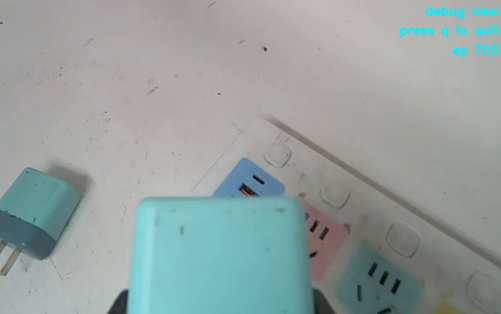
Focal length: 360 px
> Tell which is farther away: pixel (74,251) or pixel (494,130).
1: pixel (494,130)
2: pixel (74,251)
1
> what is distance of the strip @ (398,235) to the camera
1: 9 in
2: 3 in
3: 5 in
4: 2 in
1
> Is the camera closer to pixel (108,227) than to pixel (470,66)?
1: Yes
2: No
1
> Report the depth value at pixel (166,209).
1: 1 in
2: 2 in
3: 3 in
3
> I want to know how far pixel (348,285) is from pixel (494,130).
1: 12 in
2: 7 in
2
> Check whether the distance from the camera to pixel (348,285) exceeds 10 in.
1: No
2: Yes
1
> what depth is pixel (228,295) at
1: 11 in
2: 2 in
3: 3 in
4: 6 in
3
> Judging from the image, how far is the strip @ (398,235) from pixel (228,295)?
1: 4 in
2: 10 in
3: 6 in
3
